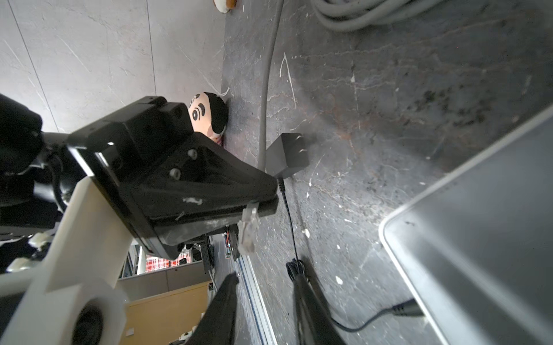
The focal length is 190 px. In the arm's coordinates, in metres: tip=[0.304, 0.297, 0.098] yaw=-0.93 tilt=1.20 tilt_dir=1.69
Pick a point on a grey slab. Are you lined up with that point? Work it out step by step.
Grey slab: pixel (479, 239)
Going straight down, the gripper lands at: (263, 283)
Error right in the picture ≈ 0.055 m
Error up in the picture ≈ 0.028 m
Picture right, in the arm's axes = (cos(yaw), sin(yaw)) = (cos(-0.93), sin(-0.93)) = (0.598, -0.802)
Picture up, in the arm's axes = (-sin(yaw), cos(yaw)) = (0.802, 0.598)
Move = error right × picture right + error up × picture up = 0.055 × (0.598, -0.802) + 0.028 × (0.802, 0.598) = (0.055, -0.027) m
Target = tip + move = (0.304, 0.297) + (0.055, -0.027) = (0.359, 0.270) m
Distance to move = √(0.055² + (-0.027)²) = 0.061 m
Lined up (within 0.02 m)? 0.061 ≥ 0.02, so no
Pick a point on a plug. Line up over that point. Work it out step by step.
Plug: pixel (250, 231)
Going straight down, the gripper lands at: (263, 283)
Error right in the picture ≈ -0.021 m
Error up in the picture ≈ 0.019 m
Picture right, in the arm's axes = (cos(yaw), sin(yaw)) = (cos(-0.93), sin(-0.93)) = (0.598, -0.802)
Picture up, in the arm's axes = (-sin(yaw), cos(yaw)) = (0.802, 0.598)
Move = error right × picture right + error up × picture up = -0.021 × (0.598, -0.802) + 0.019 × (0.802, 0.598) = (0.003, 0.028) m
Target = tip + move = (0.304, 0.297) + (0.003, 0.028) = (0.307, 0.325) m
Distance to move = √(0.003² + 0.028²) = 0.028 m
Lined up to begin with (within 0.02 m)? 0.028 ≥ 0.02, so no
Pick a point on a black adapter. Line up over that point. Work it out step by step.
Black adapter: pixel (287, 155)
Going straight down, the gripper lands at: (263, 283)
Error right in the picture ≈ -0.076 m (as if seen from straight overhead; perspective puts the point's pixel right of the landing spot)
Error up in the picture ≈ 0.068 m
Picture right, in the arm's axes = (cos(yaw), sin(yaw)) = (cos(-0.93), sin(-0.93)) = (0.598, -0.802)
Picture up, in the arm's axes = (-sin(yaw), cos(yaw)) = (0.802, 0.598)
Move = error right × picture right + error up × picture up = -0.076 × (0.598, -0.802) + 0.068 × (0.802, 0.598) = (0.009, 0.102) m
Target = tip + move = (0.304, 0.297) + (0.009, 0.102) = (0.313, 0.399) m
Distance to move = √(0.009² + 0.102²) = 0.102 m
Lined up to begin with (within 0.02 m)? 0.102 ≥ 0.02, so no
